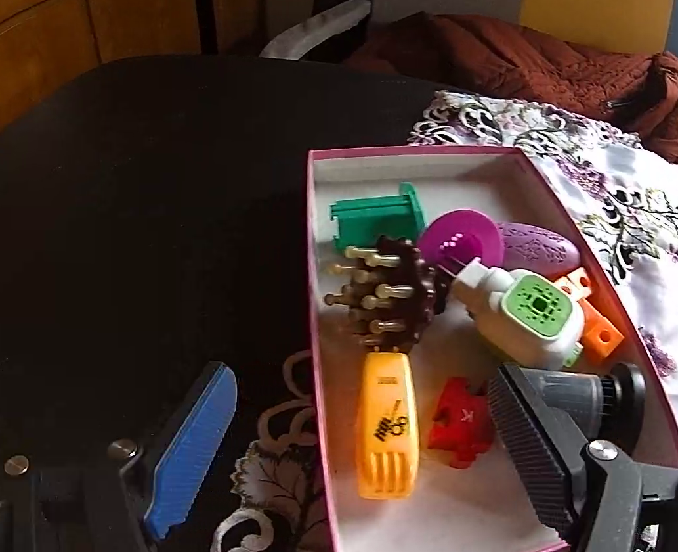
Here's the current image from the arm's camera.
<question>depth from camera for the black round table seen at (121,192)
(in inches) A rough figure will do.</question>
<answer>13 inches.</answer>
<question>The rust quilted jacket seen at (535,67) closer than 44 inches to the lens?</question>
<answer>Yes.</answer>
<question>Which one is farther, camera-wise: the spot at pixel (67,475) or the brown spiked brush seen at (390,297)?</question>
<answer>The brown spiked brush seen at (390,297).</answer>
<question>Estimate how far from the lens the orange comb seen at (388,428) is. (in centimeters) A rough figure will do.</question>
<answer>17 centimeters.</answer>
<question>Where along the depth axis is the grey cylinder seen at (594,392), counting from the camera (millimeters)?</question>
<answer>154 millimeters.</answer>
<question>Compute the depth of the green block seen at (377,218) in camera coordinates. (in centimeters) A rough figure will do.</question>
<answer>25 centimeters.</answer>
